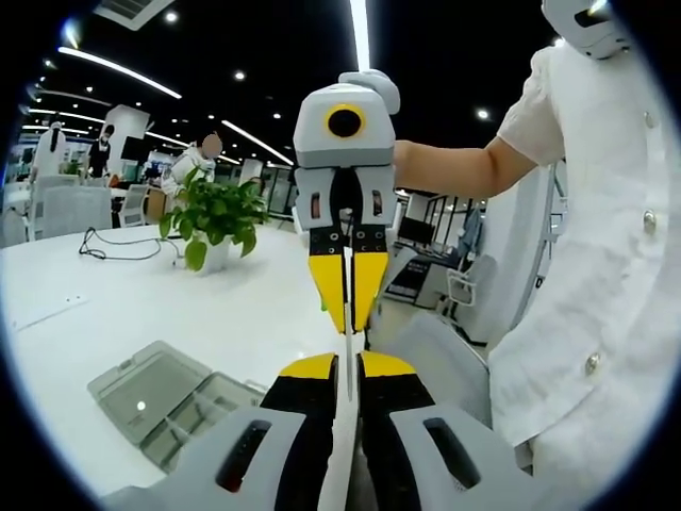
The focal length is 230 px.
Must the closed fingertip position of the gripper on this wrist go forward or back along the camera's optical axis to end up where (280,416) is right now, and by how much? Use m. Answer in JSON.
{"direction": "back", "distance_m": 0.061}

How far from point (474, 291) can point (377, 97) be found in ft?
7.908

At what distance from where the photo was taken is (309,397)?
67 mm

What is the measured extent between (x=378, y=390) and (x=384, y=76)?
21.0 cm

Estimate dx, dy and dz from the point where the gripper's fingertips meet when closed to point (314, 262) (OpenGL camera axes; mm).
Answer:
(-22, 54, -20)

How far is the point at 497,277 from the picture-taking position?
75.31 inches

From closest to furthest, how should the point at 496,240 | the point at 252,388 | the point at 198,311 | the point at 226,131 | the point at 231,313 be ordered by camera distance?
the point at 252,388 → the point at 198,311 → the point at 231,313 → the point at 496,240 → the point at 226,131

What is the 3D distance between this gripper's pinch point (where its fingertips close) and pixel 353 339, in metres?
0.389

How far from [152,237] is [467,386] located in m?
1.097

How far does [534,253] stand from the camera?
1.432m

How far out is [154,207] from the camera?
3050 millimetres

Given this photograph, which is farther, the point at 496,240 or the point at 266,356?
the point at 496,240

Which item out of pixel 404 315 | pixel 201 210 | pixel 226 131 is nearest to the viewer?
pixel 201 210

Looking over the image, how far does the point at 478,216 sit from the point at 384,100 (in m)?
2.866

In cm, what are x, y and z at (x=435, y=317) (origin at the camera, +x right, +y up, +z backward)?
(14.1, -9.9, -32.0)

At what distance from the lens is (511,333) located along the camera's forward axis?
6.36 inches

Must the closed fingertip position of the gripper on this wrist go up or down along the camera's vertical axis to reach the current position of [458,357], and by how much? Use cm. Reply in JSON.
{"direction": "down", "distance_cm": 6.8}

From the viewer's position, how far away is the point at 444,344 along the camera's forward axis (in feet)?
0.869

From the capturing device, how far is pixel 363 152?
0.159 metres

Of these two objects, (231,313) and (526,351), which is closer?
(526,351)

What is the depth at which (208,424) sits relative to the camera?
6.67 inches

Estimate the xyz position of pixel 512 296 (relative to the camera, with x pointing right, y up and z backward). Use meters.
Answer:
(1.514, -0.381, -1.594)

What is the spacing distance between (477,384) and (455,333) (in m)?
0.101

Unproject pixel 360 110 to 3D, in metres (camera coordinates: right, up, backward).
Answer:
(0.010, 0.097, -0.128)

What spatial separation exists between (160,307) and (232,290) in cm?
22.1

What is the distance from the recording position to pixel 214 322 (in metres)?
0.383

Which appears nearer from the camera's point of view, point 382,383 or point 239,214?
point 382,383
